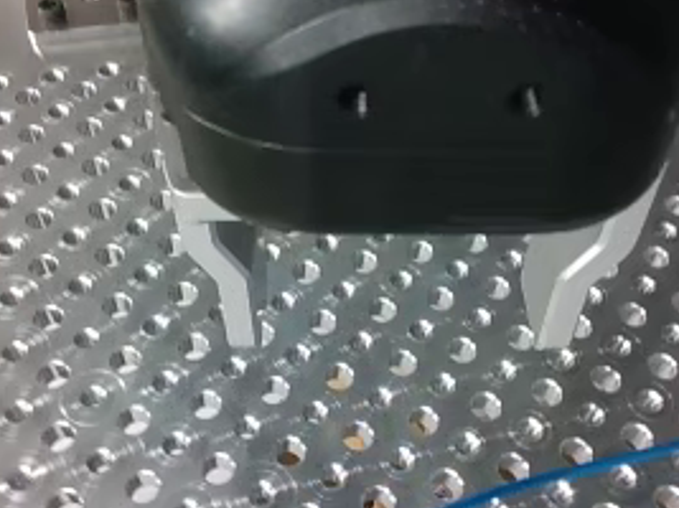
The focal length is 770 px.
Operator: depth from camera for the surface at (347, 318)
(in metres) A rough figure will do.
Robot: 0.24 m
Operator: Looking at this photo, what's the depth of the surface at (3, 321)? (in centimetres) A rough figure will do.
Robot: 23 cm
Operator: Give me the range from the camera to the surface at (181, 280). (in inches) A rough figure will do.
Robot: 10 in
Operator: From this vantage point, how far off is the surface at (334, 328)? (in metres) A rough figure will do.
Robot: 0.24 m
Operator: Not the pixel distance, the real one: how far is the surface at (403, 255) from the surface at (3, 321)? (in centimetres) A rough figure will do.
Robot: 13 cm
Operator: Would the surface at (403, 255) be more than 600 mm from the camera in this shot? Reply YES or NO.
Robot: NO
